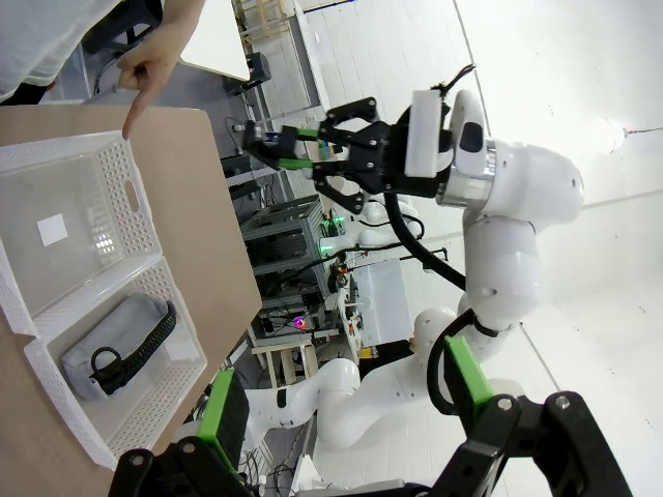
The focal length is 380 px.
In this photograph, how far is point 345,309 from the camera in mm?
2721

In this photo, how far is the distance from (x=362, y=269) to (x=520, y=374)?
197.5 centimetres

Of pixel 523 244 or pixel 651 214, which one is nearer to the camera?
pixel 523 244

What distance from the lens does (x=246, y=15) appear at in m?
3.293

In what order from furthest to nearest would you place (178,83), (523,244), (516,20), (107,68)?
(516,20) → (178,83) → (107,68) → (523,244)

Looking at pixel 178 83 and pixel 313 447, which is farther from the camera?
pixel 313 447

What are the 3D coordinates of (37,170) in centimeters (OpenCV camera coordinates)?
(-40.8, -11.6, 39.5)

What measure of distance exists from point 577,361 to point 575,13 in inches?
148.98

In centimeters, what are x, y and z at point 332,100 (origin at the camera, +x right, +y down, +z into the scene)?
(-1.7, -167.0, 387.0)

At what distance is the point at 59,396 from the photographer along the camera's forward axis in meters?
0.339

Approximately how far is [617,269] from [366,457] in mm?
3788

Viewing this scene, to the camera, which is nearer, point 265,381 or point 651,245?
point 265,381

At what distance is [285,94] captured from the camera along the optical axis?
387.9 cm

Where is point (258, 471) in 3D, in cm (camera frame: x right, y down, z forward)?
(-23.9, 69.3, 104.7)

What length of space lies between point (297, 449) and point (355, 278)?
1.624m

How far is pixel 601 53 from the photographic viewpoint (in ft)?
10.018

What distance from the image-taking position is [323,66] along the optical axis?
147.53 inches

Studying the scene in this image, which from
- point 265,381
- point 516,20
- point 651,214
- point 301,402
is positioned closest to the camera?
point 301,402

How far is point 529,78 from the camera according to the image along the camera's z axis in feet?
11.104

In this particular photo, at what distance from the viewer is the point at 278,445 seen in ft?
9.254

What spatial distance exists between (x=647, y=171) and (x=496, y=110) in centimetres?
215.9

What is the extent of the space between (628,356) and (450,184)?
3.748m

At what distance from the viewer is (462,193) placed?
1.230 ft
